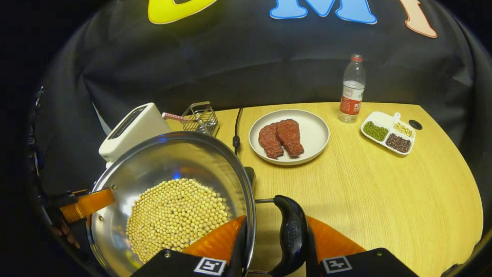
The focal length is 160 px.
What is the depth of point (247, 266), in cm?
8.2
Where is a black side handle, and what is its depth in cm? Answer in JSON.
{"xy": [293, 235], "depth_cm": 10.1}
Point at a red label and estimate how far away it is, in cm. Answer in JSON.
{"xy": [350, 106], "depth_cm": 41.0}
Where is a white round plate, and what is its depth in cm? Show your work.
Position in the image: (314, 129)
Endpoints: (249, 139), (329, 134)
Size in the image = sqrt((329 - 249)**2 + (139 - 134)**2) = 80 px
Physical size ~ 20.9 cm
Depth = focal length * physical size / size in the image = 160 * 20.9 / 80 = 41.8 cm
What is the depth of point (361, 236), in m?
0.228
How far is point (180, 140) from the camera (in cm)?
20.9
